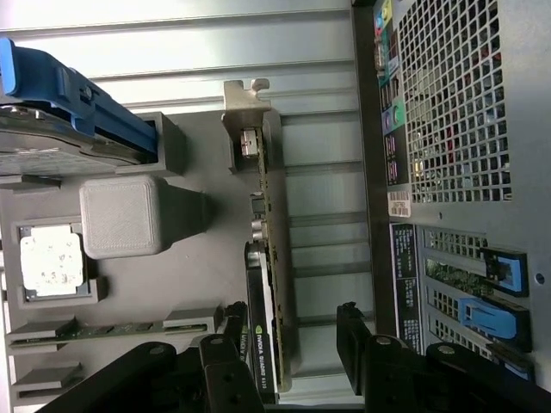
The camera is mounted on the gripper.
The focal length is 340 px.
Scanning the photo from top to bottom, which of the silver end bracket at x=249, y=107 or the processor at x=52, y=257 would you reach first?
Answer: the silver end bracket
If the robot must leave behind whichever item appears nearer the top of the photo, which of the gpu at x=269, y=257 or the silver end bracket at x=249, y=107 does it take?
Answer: the gpu
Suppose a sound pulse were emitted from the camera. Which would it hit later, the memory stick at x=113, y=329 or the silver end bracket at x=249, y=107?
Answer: the memory stick
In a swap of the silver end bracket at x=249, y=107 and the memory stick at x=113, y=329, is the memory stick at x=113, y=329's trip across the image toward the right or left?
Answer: right
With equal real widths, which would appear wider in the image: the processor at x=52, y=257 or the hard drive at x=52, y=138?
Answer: the hard drive
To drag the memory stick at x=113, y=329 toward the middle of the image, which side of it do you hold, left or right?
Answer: right
